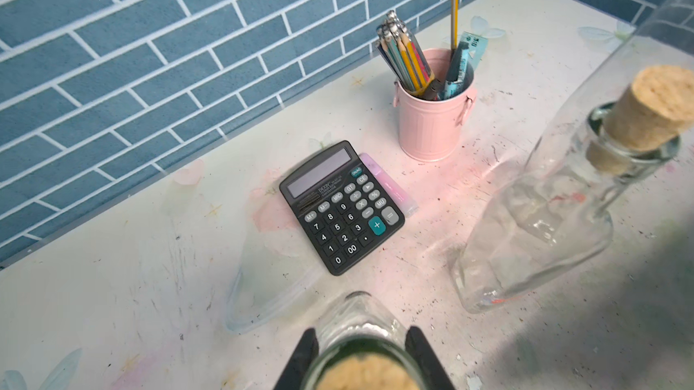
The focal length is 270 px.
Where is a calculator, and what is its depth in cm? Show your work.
Pixel: (347, 213)
Opposite edges: (305, 162), (372, 250)
Apparent size = √((372 - 305)² + (250 - 162)²) = 111 px
Real size ≈ 14.6 cm
Distance = focal length × real size / apparent size = 270 × 14.6 / 111 = 35.5 cm
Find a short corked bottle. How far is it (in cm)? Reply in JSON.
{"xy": [543, 228], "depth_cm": 15.4}
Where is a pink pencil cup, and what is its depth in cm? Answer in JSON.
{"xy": [429, 121], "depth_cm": 34.6}
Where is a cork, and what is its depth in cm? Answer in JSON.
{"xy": [669, 99], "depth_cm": 8.9}
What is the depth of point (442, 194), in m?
0.385
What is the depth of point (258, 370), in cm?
31.2
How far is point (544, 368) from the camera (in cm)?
27.8
